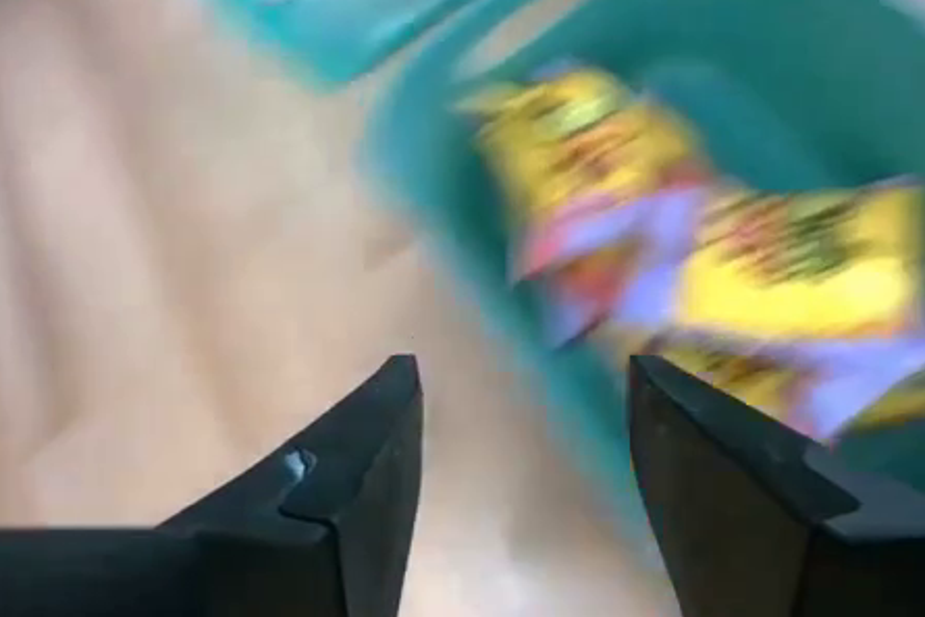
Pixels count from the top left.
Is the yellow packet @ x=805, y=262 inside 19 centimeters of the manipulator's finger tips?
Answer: Yes.
